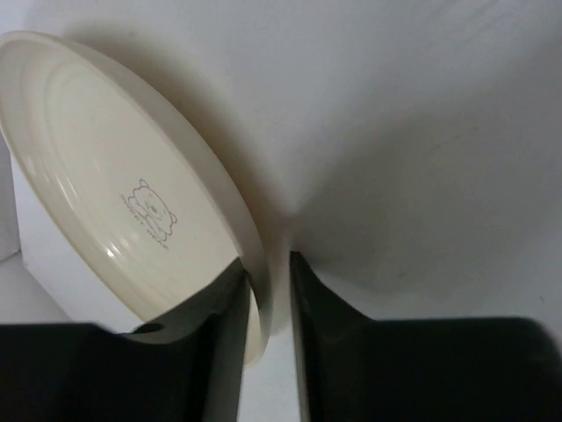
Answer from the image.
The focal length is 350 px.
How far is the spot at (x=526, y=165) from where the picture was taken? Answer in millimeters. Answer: 78 mm
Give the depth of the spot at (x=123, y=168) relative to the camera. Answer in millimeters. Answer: 183 mm
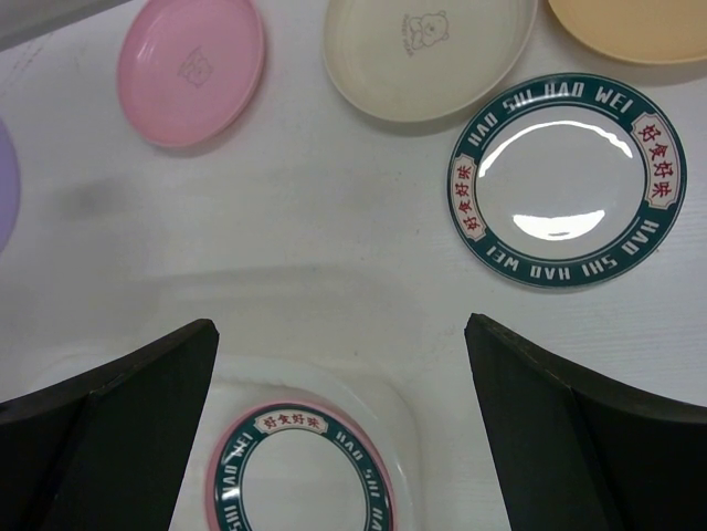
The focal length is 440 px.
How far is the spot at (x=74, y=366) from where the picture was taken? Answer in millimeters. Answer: 341 mm
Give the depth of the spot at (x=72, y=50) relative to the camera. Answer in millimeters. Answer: 580 mm
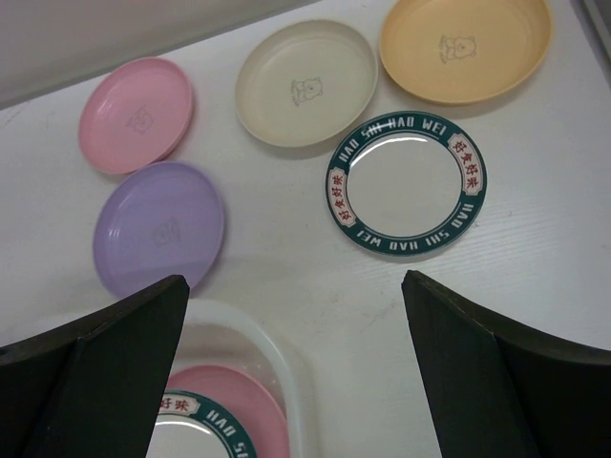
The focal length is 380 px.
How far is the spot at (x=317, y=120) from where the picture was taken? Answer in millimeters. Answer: 499 mm
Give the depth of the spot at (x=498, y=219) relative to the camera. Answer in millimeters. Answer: 411 mm
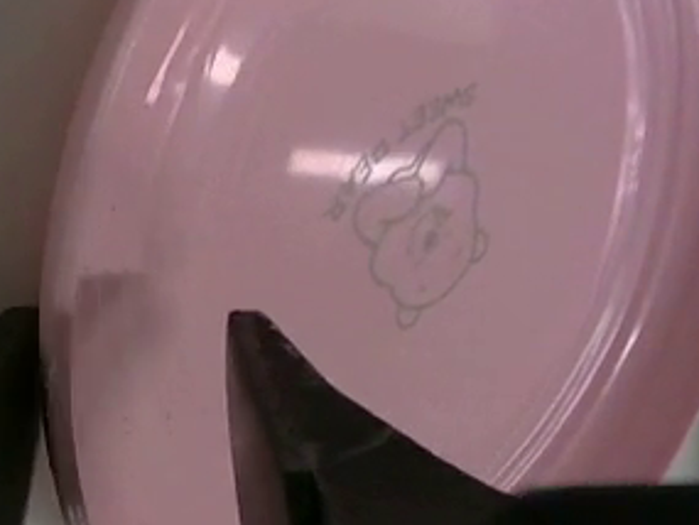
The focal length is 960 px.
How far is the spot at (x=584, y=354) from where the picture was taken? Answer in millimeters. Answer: 243 mm
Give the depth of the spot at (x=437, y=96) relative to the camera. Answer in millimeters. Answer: 182 mm
